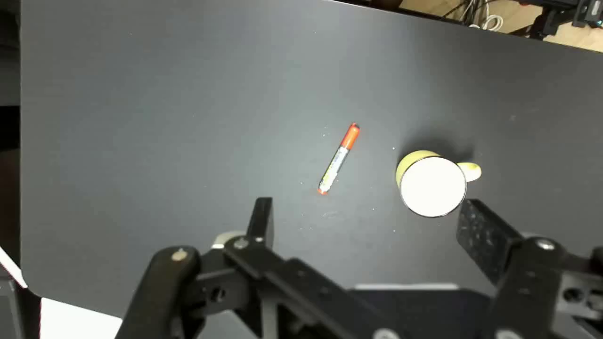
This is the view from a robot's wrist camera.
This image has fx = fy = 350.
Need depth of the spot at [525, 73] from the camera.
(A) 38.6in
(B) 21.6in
(B) 21.6in
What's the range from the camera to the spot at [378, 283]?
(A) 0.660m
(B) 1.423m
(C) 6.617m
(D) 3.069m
(A) 0.660m
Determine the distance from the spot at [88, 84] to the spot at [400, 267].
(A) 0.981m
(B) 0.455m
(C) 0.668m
(C) 0.668m
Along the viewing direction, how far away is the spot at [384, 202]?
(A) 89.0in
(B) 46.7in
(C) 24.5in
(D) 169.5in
(C) 24.5in
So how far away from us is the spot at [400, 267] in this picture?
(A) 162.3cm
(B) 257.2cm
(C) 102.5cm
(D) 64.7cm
(D) 64.7cm
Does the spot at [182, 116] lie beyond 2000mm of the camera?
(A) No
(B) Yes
(A) No
